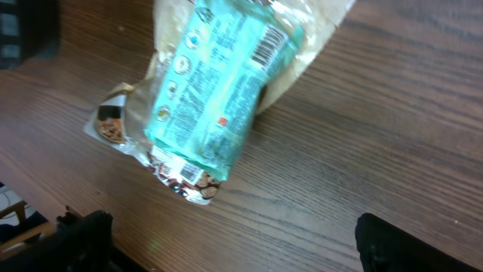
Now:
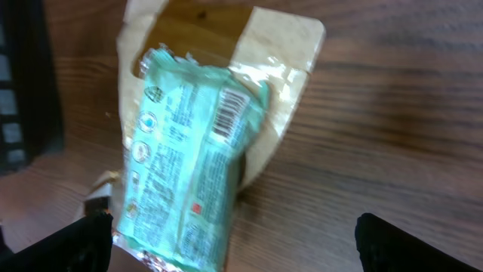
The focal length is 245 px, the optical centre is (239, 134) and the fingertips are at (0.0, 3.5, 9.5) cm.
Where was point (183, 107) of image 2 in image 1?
[229, 32]
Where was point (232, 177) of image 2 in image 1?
[256, 101]
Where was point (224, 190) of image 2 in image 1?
[252, 108]
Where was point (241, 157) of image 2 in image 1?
[265, 86]
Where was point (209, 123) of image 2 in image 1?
[249, 51]
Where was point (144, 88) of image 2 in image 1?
[195, 6]
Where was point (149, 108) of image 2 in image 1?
[196, 27]
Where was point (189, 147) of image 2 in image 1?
[227, 68]
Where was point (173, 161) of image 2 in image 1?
[211, 78]
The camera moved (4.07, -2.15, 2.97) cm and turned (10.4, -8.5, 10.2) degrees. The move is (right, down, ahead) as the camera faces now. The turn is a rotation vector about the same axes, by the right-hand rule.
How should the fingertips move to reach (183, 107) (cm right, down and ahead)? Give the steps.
In image 1: (229, 32)
Lens distortion: small
With the camera's turn undone = (229, 32) rotated by (-10.4, 8.5, -10.2) degrees = (252, 81)
Parallax in x = 252 - 183 = 69 px
Pixels from centre = 252 - 239 = 13 px
Depth = (focal length * move right - pixels from centre * move ahead) / parallax = (245 * 4.07 - 13 * 2.97) / 69 = (997.15 - 38.61) / 69 = 958.54 / 69 = 13.9 cm
Right of the camera = (x - centre x) * depth / focal length = (183 - 239) * 13.9 / 245 = -3.2 cm
Down from the camera = (y - centre y) * depth / focal length = (107 - 134) * 13.9 / 245 = -1.5 cm
From the fingertips = (right, down, depth) - fingertips = (-3.2, -1.5, 13.9) - (0.0, 3.5, 9.5) = (-3.2, -5.0, 4.4) cm
Between the fingers? no
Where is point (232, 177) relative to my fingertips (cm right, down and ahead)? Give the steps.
In image 1: (256, 101)
Lens distortion: small
With the camera's turn undone = (256, 101) rotated by (-10.4, 8.5, -10.2) degrees = (290, 140)
Parallax in x = 290 - 232 = 58 px
Pixels from centre = 290 - 239 = 51 px
Depth = (focal length * move right - pixels from centre * move ahead) / parallax = (245 * 4.07 - 51 * 2.97) / 58 = (997.15 - 151.47) / 58 = 845.68 / 58 = 14.6 cm
Right of the camera = (x - centre x) * depth / focal length = (232 - 239) * 14.6 / 245 = -0.4 cm
Down from the camera = (y - centre y) * depth / focal length = (177 - 134) * 14.6 / 245 = 2.6 cm
From the fingertips = (right, down, depth) - fingertips = (-0.4, 2.6, 14.6) - (0.0, 3.5, 9.5) = (-0.4, -0.9, 5.1) cm
Between the fingers? no
